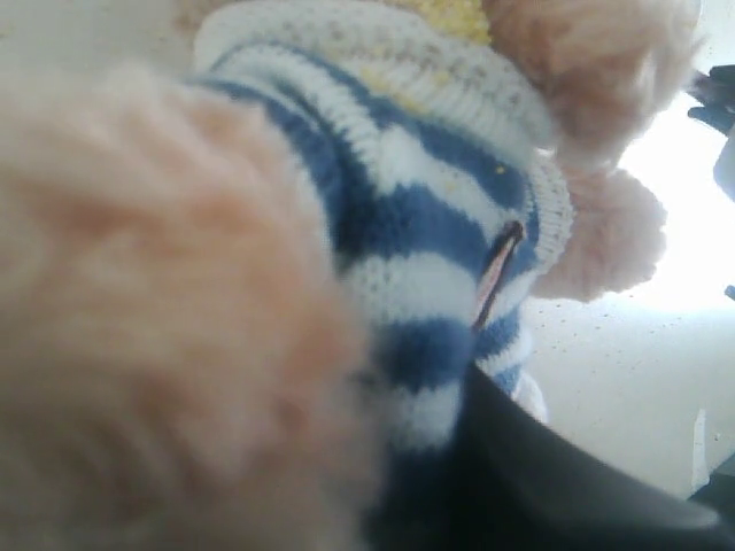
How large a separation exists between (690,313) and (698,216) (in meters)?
0.093

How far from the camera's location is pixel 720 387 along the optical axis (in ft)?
1.710

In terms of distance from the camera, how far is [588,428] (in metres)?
0.444

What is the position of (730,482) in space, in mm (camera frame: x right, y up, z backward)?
(341, -217, -531)

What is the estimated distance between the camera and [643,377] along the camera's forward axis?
1.498 feet

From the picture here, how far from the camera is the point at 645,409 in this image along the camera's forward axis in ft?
1.536

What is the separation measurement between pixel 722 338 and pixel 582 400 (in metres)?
0.193

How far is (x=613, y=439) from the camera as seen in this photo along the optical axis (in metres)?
0.458

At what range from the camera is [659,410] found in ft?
1.562

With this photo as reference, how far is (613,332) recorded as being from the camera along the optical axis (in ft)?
1.411

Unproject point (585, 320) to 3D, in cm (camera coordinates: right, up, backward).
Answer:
(16.3, -5.2, -42.0)

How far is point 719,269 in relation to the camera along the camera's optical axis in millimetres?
537

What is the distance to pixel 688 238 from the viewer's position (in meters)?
0.500

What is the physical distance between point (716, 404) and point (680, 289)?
124mm

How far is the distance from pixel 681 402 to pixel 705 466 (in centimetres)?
7.3

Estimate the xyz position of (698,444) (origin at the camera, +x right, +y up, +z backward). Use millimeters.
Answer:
(293, -171, -502)
